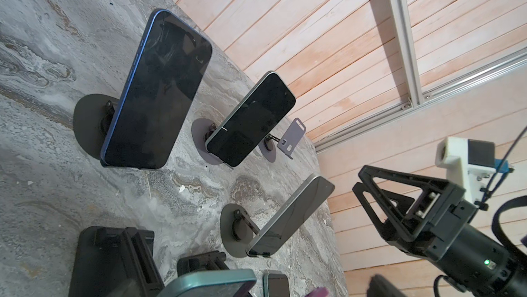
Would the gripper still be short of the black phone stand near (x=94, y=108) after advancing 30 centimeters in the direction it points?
no
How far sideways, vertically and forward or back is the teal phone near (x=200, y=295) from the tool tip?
left by 3 centimeters, down by 4 centimeters, forward by 2 centimeters
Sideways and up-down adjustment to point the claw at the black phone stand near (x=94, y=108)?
left by 18 centimeters, up by 1 centimeter
